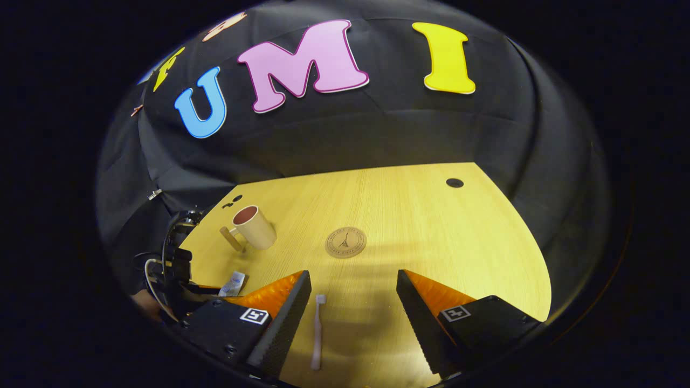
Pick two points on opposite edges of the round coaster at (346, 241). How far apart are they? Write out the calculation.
True span ~ 8.6 cm
Edges: (325, 242), (365, 242)
Span in the image = 365 - 325 = 40 px
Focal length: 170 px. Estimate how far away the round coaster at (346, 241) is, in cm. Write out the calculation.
Distance = focal length * true span / span in the image = 170 * 8.6 / 40 = 36.5 cm
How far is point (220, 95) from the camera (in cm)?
37.4
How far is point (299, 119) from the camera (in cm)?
47.5
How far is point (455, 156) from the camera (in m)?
0.493
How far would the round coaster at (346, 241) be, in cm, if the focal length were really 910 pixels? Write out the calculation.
Distance = focal length * true span / span in the image = 910 * 8.6 / 40 = 195.7 cm
